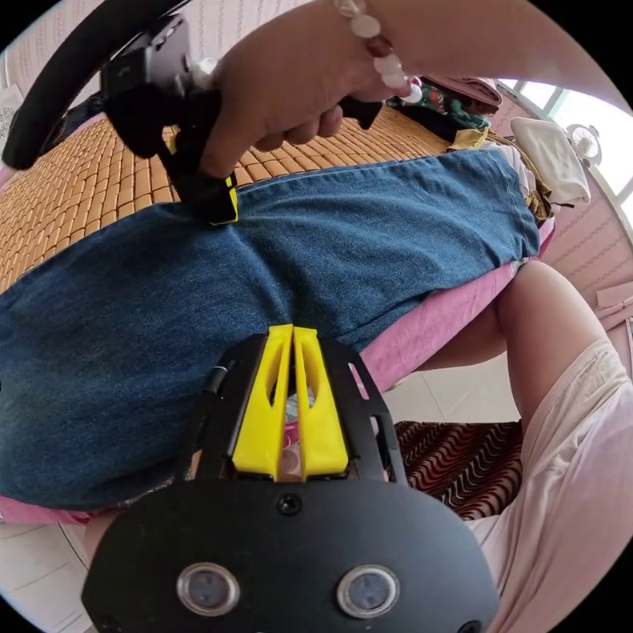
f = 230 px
As far as I can tell, point (398, 244) is 8 inches from the camera.
Looking through the camera, point (126, 382) is about 5 inches away.
In this image, the depth of point (465, 159) is roughly 12 inches.
The range from the camera to point (426, 186) is 11 inches.
The nearer to the camera, of point (256, 258) and point (150, 462), is point (150, 462).
